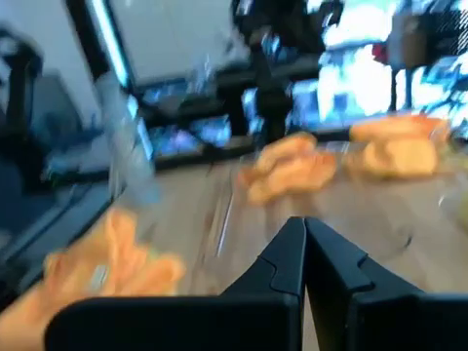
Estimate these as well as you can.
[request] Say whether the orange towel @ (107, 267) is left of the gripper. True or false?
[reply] true
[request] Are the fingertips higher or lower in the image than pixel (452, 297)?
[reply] higher
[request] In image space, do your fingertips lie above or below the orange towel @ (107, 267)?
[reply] above
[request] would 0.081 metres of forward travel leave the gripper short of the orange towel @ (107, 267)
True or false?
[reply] true
